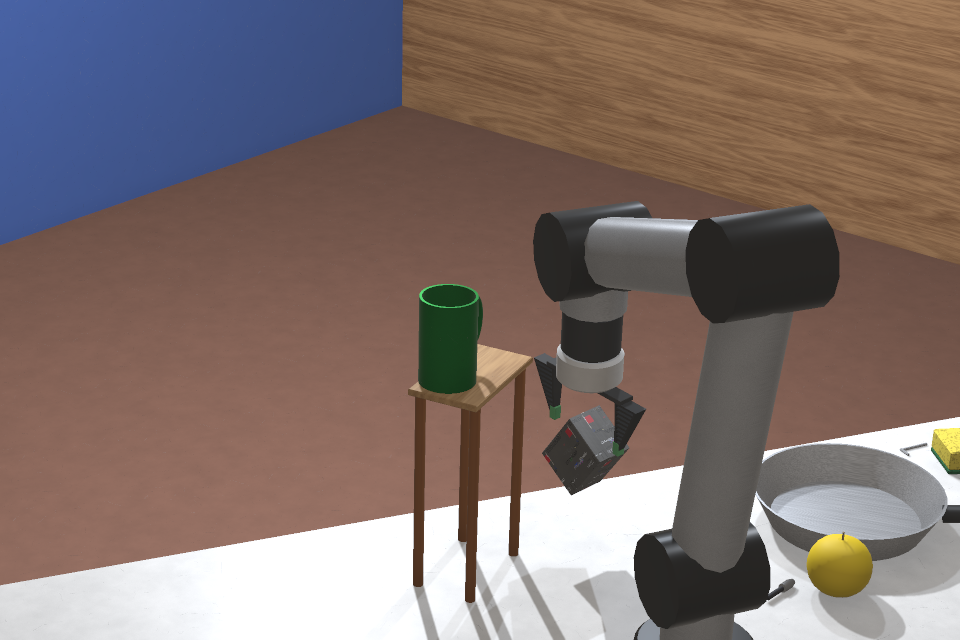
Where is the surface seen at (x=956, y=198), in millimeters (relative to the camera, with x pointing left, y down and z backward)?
(-1319, -336, -5229)

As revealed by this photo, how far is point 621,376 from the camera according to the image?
2185 mm

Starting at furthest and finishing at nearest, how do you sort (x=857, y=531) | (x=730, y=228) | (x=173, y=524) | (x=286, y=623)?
(x=173, y=524)
(x=857, y=531)
(x=286, y=623)
(x=730, y=228)

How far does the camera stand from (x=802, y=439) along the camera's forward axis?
4.32m

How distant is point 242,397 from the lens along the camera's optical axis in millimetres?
4435

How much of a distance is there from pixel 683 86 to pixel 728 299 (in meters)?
4.01

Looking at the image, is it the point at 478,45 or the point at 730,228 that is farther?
the point at 478,45

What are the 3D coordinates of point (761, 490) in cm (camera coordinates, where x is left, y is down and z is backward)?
(-35.3, 21.4, -236.8)

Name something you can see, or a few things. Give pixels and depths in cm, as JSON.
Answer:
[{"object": "box", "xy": [583, 450], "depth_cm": 221.0}, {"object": "mug", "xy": [448, 338], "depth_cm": 205.0}]

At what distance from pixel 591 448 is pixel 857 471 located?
0.43 metres

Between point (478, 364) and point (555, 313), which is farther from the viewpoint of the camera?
point (555, 313)

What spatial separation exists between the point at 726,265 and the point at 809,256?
0.262ft

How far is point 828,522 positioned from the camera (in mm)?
2347

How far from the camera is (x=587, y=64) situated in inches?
232.01

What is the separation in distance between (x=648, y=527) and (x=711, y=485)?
440 millimetres

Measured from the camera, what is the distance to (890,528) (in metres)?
2.34

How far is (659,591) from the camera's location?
198.6 cm

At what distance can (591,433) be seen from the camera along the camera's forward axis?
2.21 meters
